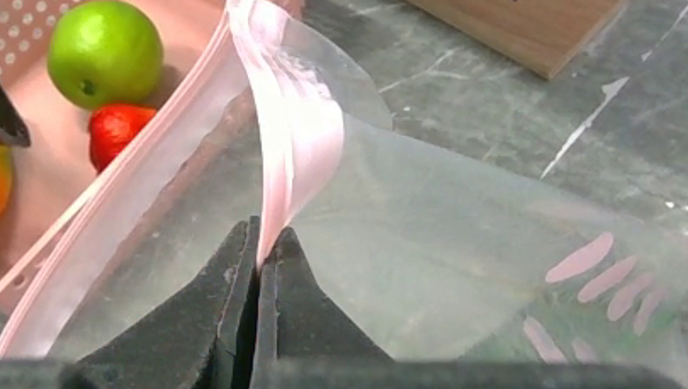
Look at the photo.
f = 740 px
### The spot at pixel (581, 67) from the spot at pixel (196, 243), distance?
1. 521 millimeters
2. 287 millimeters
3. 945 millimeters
2

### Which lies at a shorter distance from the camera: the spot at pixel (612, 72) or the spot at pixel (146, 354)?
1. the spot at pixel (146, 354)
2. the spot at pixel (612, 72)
1

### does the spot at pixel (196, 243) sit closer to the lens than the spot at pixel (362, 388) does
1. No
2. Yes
1

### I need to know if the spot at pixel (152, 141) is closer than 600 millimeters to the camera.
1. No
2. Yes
2

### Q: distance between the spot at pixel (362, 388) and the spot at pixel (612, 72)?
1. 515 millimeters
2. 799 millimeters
1

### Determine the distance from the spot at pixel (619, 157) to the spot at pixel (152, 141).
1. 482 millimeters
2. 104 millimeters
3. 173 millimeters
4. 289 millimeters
4

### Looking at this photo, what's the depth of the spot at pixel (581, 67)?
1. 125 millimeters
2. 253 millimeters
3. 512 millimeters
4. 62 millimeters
3

